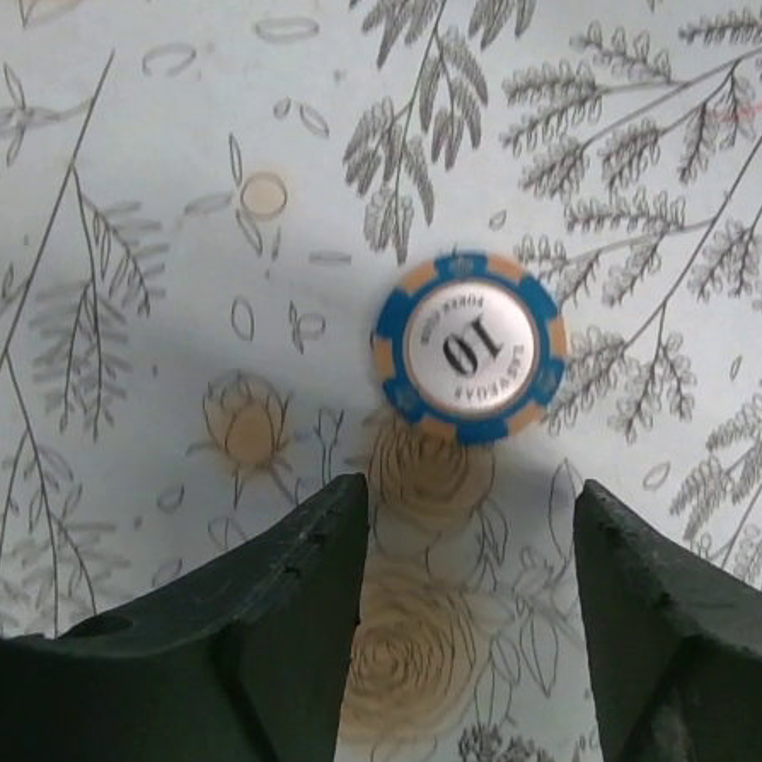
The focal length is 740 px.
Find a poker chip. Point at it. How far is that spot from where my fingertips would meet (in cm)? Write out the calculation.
Where the fingertips would meet: at (466, 496), depth ≈ 14.9 cm
Poker chip: at (471, 343), depth ≈ 15.4 cm
Forward = object depth − fingertip depth = 15.4 − 14.9 = 0.5 cm
Right of the fingertips ≈ 0.1 cm
Down from the fingertips ≈ -3.1 cm
Straight-line distance = √(forward² + right² + down²) = √(0.5² + 0.1² + (-3.1)²) = 3.1 cm
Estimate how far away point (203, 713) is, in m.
0.062
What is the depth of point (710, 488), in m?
0.159
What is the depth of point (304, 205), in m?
0.151
